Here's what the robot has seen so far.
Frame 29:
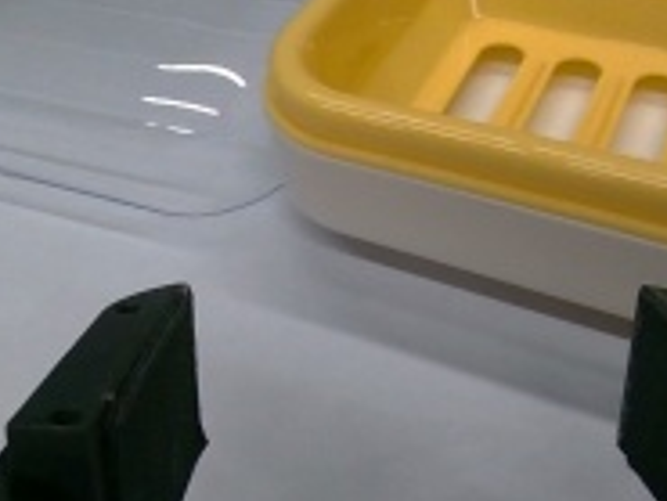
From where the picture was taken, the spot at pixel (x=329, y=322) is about 14.6 centimeters away.
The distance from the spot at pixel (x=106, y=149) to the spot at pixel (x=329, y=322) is 7.6 centimeters.
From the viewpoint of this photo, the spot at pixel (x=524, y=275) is 13.3 centimeters away.
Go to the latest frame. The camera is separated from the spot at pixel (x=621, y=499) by 11.6 centimeters.
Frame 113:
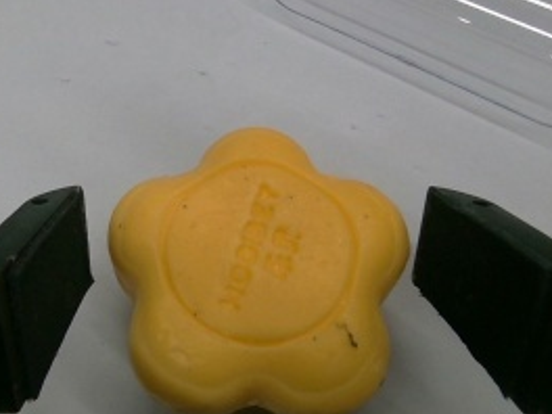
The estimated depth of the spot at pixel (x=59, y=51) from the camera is 15.1 centimeters.
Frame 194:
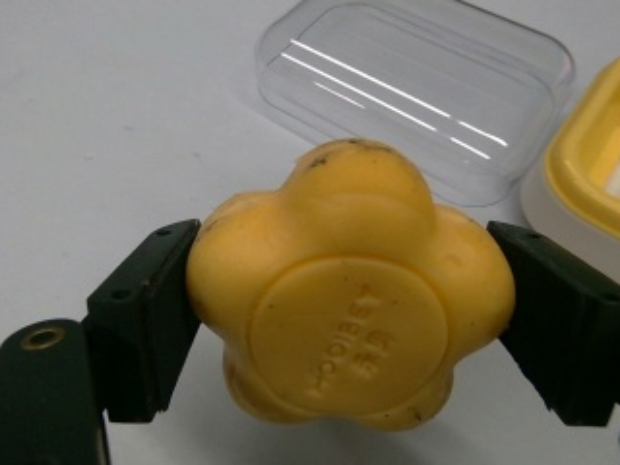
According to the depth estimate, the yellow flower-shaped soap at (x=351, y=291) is 6.8 centimeters from the camera.
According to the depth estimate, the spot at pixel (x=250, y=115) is 19.4 centimeters from the camera.
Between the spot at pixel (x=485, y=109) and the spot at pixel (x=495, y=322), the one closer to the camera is the spot at pixel (x=495, y=322).
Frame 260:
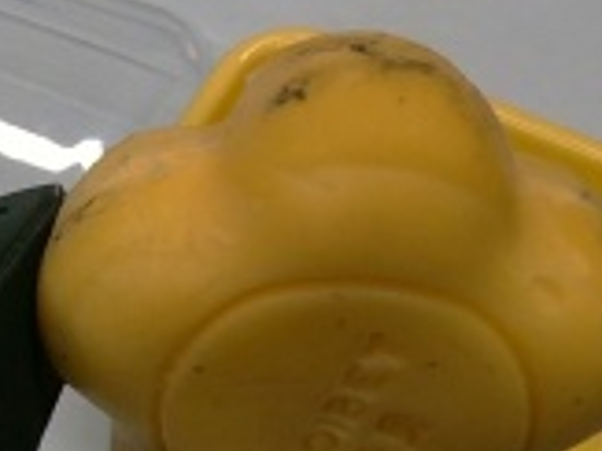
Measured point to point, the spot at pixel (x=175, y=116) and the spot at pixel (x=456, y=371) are 16.1 centimeters apart.
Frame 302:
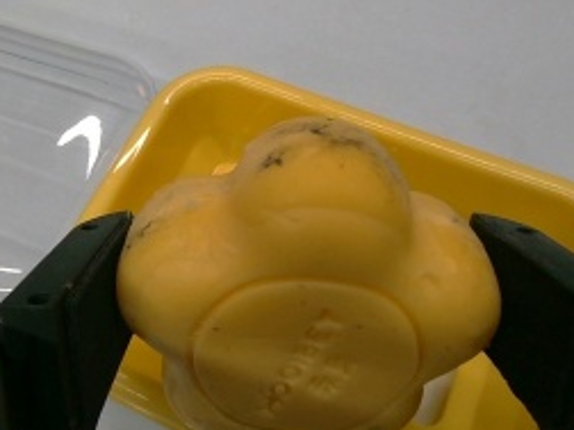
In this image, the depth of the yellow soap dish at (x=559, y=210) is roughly 12.7 centimeters.
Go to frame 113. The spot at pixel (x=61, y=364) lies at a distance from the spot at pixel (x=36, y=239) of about 5.5 centimeters.
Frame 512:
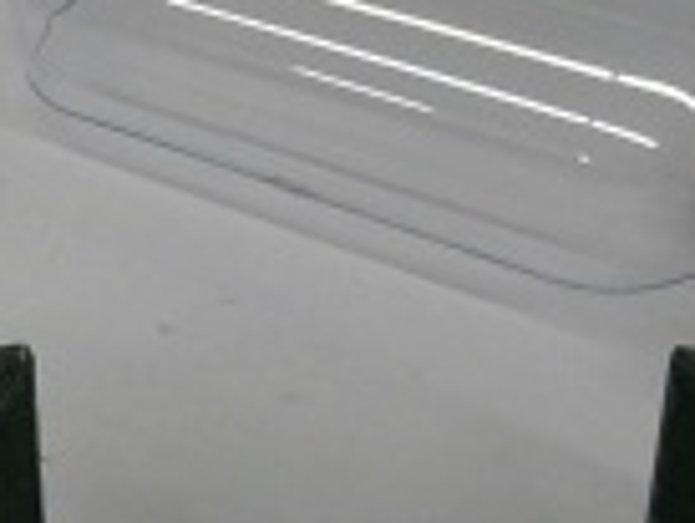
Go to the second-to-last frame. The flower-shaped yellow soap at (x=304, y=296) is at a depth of 6.8 centimeters.
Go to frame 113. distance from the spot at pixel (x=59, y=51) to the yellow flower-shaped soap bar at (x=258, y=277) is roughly 11.9 centimeters
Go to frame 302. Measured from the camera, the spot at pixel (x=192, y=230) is 7.0 centimeters away.
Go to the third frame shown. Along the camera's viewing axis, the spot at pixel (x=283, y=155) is 18.3 centimeters out.
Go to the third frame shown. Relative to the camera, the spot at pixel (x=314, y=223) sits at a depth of 6.6 centimeters.
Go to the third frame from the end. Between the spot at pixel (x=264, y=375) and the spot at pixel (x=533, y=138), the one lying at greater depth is the spot at pixel (x=533, y=138).
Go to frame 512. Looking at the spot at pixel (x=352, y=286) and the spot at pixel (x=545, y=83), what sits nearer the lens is the spot at pixel (x=352, y=286).
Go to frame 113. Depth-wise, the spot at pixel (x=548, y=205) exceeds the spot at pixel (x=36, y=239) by 7.2 centimeters.
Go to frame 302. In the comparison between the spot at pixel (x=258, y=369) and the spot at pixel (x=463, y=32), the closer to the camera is the spot at pixel (x=258, y=369).
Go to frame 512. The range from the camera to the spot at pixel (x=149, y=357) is 15.5 centimeters.
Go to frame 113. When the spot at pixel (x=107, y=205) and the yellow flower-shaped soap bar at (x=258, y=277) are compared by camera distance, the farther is the spot at pixel (x=107, y=205).
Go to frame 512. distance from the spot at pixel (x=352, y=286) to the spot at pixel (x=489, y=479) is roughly 3.8 centimeters
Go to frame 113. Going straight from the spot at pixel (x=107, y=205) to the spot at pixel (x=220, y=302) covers 6.0 centimeters.
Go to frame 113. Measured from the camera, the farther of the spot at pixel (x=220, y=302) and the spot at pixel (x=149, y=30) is the spot at pixel (x=149, y=30).
